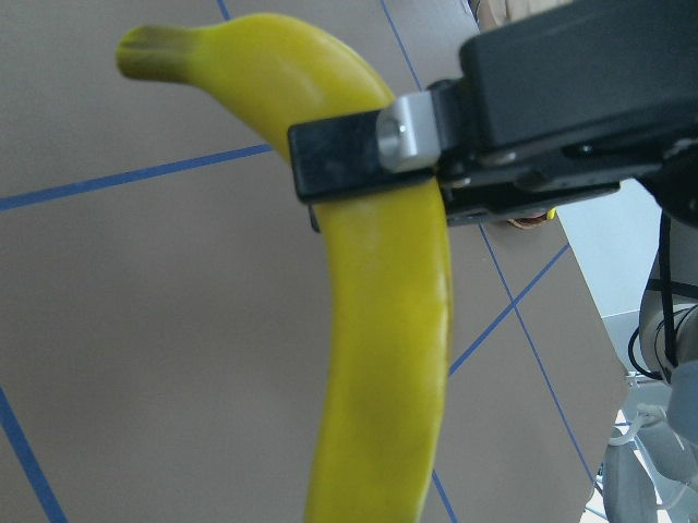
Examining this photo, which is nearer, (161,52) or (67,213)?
(161,52)

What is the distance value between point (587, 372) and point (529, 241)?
0.322 meters

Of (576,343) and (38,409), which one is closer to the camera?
(38,409)

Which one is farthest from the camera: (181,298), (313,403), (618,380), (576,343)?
(618,380)

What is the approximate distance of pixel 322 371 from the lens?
0.594 m

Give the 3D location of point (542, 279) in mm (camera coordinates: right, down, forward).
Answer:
(413, 34, 1081)

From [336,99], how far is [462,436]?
67.8cm

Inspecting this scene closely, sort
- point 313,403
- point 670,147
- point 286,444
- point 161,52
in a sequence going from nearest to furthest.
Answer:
point 670,147
point 161,52
point 286,444
point 313,403

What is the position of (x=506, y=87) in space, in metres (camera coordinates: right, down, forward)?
(0.044, -0.049, 0.141)

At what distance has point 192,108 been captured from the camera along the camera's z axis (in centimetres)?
56.2

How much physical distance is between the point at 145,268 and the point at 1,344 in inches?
5.19

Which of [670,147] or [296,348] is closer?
[670,147]

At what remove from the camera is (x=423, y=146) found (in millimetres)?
147

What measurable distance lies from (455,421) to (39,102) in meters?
0.643

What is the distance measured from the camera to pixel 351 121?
0.157m

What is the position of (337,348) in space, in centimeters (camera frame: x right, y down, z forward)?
(-0.4, 3.0, 18.1)

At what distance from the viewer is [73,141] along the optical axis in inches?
18.10

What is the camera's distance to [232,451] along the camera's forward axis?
488 millimetres

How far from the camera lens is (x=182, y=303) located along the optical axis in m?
0.492

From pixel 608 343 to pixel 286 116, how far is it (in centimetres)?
128.8

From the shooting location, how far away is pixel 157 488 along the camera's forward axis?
43.1cm

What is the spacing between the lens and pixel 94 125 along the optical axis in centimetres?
47.7

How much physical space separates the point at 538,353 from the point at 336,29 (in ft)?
2.268
